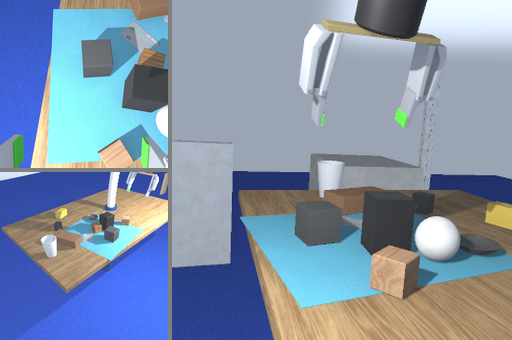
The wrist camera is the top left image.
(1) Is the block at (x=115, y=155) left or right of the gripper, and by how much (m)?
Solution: About 0.044 meters right, I think.
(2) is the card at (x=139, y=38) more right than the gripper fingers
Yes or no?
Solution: Yes
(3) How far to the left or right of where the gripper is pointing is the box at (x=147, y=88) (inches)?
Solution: Looks like 3.7 inches right.
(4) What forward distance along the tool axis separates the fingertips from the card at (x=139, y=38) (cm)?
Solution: About 29.1 centimeters along the axis.
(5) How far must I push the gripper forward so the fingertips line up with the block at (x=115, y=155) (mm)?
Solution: 137 millimeters from the fingertips.
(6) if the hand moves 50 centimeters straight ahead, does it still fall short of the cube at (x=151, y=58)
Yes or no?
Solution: No
